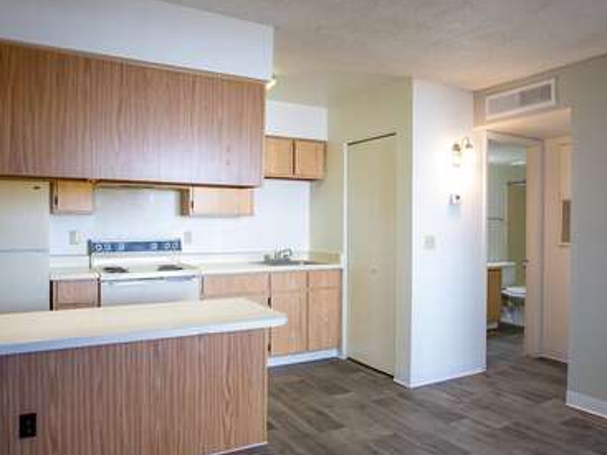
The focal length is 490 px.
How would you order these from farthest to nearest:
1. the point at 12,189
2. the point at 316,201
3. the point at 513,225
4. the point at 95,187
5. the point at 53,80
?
1. the point at 513,225
2. the point at 316,201
3. the point at 95,187
4. the point at 12,189
5. the point at 53,80

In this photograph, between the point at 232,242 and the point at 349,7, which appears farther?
the point at 232,242

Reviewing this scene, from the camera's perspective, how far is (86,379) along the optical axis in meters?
2.44

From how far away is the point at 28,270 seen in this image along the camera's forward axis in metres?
3.59

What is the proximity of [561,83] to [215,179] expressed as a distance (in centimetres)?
263

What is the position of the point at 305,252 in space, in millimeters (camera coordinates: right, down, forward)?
(28, 271, 5357)

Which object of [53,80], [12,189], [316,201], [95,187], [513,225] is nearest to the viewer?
[53,80]

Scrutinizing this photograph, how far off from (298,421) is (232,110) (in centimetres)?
207

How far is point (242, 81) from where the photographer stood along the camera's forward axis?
3.03 meters

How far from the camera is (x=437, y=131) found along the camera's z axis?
13.4ft

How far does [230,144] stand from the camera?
3.00 m

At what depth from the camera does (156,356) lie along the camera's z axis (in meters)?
2.58

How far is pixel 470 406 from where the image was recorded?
139 inches

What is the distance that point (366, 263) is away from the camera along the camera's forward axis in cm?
453

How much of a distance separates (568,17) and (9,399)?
3482mm

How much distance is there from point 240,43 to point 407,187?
5.79 ft

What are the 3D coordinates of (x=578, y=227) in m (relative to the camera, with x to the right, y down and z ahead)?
(2.00, 0.00, 3.49)

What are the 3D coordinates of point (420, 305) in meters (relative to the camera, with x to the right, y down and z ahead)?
(0.97, 0.64, 3.98)

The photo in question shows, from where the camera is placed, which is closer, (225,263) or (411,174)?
(411,174)

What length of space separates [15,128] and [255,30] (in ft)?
4.67

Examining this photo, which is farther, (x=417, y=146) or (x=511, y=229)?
(x=511, y=229)

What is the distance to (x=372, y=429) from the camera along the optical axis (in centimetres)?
315

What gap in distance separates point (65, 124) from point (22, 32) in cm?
47
